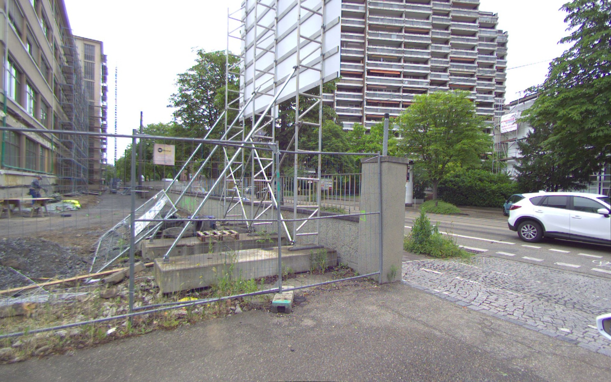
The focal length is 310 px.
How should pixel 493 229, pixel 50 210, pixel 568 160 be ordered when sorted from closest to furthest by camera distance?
1. pixel 493 229
2. pixel 50 210
3. pixel 568 160

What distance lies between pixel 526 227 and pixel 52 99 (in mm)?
43879

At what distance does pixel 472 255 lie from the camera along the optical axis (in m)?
8.12

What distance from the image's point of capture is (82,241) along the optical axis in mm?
8096

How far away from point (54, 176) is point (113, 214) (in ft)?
93.3

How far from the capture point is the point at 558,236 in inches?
432

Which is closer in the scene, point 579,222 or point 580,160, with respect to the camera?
point 579,222

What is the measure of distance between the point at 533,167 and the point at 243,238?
2548 centimetres

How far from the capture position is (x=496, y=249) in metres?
9.11

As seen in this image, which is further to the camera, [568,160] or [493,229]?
[568,160]

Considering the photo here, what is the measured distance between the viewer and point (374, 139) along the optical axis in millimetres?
49453

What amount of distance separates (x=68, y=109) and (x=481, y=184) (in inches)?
1903

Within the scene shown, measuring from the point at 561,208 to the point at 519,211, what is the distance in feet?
3.92

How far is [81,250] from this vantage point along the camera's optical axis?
6.90 meters

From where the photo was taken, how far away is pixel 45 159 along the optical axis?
3177 centimetres

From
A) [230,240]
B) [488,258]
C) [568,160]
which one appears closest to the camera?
[230,240]

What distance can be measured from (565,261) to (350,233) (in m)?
6.13

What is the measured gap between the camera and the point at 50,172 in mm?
33974

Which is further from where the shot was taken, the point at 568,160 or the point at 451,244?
the point at 568,160

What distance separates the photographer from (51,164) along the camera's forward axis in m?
35.1

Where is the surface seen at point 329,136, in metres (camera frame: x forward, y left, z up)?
(40.72, -2.79, 7.08)

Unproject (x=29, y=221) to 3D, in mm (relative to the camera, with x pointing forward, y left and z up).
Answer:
(11754, 10452, -1018)

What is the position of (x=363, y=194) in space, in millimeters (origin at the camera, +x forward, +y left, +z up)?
(5234, -925, -22)
